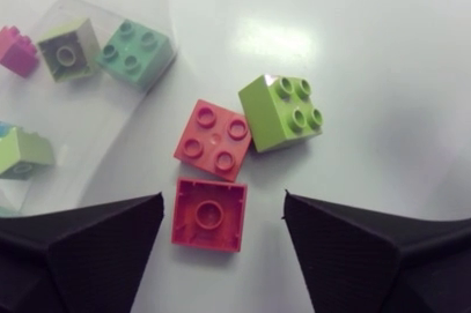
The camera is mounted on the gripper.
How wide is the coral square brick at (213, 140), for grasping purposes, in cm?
3.2 centimetres.
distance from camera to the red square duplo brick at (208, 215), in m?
0.119 metres.
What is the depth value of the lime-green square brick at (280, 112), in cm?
11.1 centimetres.
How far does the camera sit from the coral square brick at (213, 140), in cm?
12.4 centimetres.
